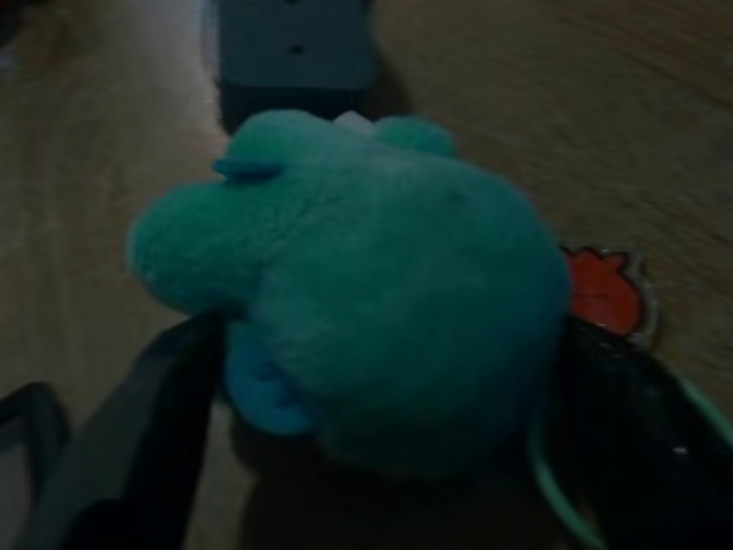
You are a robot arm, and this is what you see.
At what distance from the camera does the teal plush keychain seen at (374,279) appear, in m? 0.090 m, roughly.
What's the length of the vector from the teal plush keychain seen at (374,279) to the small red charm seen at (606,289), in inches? Somewhere around 2.9 in.
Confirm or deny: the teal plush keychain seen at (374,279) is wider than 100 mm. no
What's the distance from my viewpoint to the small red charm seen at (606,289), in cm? 13.7 cm or so.
